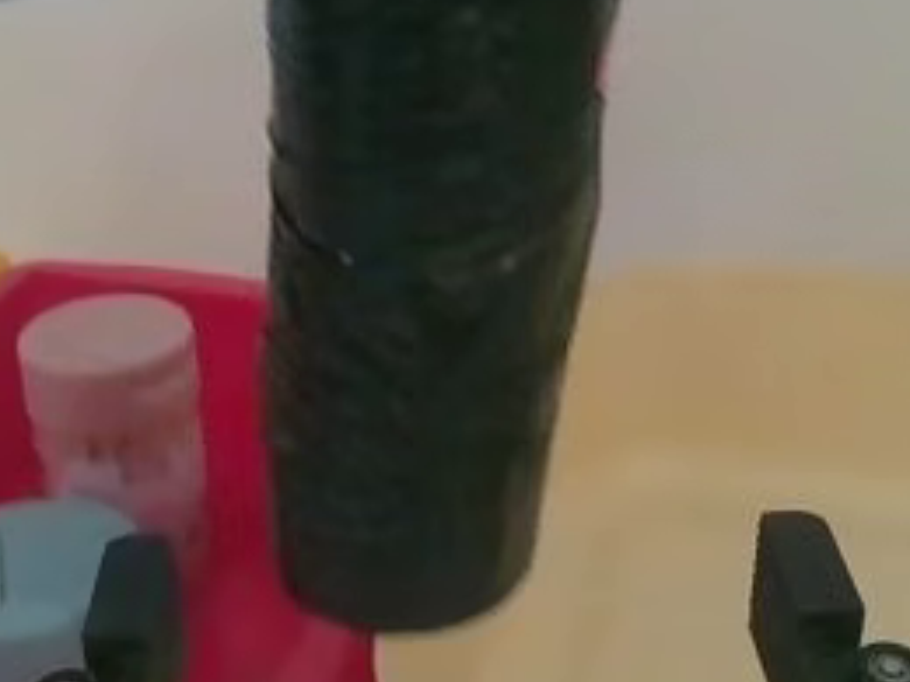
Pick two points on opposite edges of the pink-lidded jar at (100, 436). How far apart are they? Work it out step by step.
Actual span ≈ 4.5 cm
Endpoints: (36, 442), (200, 429)
Span in the image = sqrt((200 - 36)^2 + (442 - 429)^2) = 165 px
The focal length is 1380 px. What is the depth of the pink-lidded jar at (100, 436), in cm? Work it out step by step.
Distance = focal length * actual span / span in the image = 1380 * 4.5 / 165 = 37.6 cm
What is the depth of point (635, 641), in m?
0.394
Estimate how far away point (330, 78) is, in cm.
16.6
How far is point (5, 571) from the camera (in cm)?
28.5
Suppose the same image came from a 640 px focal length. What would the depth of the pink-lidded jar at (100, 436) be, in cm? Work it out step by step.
Distance = focal length * actual span / span in the image = 640 * 4.5 / 165 = 17.5 cm
